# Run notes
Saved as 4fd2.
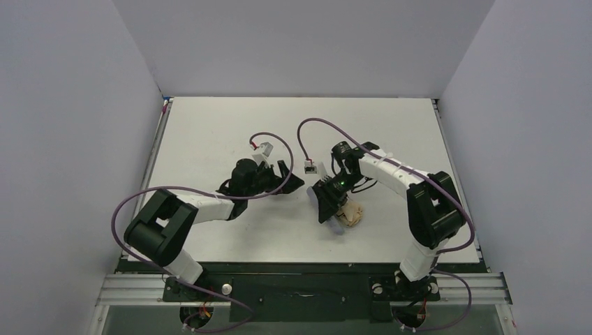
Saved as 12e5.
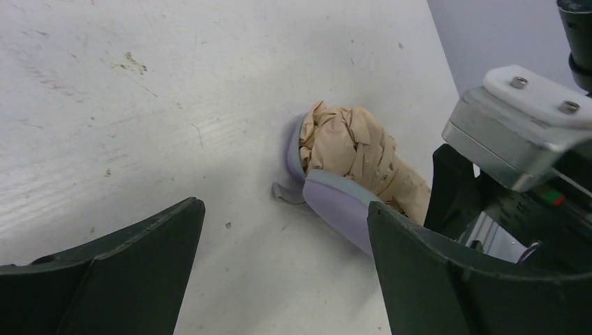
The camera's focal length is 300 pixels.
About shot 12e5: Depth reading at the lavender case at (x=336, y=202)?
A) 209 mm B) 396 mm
A
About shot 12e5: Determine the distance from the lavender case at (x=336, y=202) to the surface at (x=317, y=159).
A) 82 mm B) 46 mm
B
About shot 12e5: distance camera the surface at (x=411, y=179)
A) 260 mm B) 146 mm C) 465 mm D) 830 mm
A
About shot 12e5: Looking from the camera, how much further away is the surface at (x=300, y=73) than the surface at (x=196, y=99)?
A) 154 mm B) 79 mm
B
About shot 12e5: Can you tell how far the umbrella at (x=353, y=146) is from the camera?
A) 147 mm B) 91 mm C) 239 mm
C
